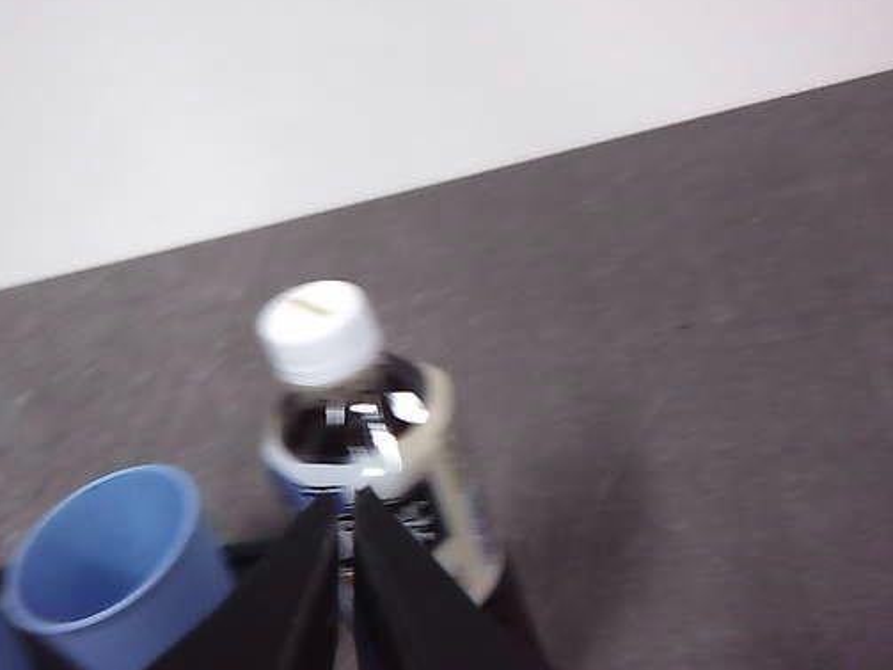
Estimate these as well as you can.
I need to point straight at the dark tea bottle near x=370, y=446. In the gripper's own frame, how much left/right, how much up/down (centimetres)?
Right by 0.8 centimetres and down by 4.2 centimetres.
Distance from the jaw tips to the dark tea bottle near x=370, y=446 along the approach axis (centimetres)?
9.5 centimetres.
